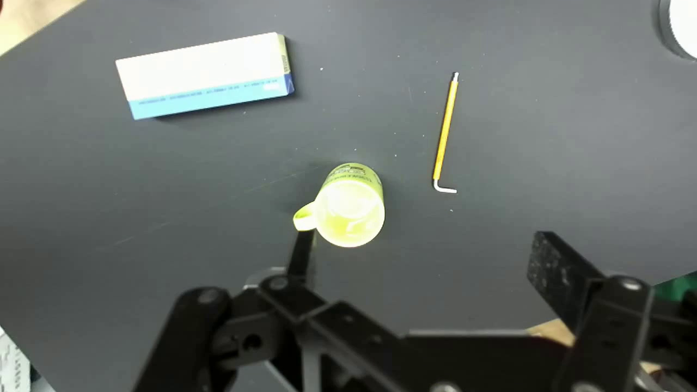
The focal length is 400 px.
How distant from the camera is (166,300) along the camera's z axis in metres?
0.650

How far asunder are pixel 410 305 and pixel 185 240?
36.1cm

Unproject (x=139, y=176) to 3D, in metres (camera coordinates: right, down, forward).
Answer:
(-0.310, -0.031, 0.587)

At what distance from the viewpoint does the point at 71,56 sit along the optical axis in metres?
0.539

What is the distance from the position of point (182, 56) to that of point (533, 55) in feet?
1.429

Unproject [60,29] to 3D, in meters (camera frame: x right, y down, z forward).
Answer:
(-0.384, -0.223, 0.529)

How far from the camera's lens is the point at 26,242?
63.2 centimetres

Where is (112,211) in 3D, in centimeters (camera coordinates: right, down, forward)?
(-36.2, 2.1, 60.7)

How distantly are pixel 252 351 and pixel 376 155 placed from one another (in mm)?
455

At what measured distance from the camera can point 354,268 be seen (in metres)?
0.610

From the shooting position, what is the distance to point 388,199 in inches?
22.55

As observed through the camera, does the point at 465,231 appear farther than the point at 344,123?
Yes

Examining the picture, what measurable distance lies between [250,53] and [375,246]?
316 millimetres

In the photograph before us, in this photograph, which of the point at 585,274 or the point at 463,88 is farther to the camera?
the point at 463,88

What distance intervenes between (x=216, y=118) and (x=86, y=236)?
29.1 cm

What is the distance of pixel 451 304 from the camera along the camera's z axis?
619mm

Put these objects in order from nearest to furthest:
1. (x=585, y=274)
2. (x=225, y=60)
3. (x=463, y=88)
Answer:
(x=585, y=274)
(x=225, y=60)
(x=463, y=88)

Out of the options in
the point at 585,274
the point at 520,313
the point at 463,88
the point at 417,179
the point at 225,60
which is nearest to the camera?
the point at 585,274

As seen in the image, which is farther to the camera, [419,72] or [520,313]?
[520,313]

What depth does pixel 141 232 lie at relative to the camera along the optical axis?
0.615m

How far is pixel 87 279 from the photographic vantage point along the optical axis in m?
0.647

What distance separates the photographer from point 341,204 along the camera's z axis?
521 millimetres

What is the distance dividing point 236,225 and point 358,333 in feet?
1.780
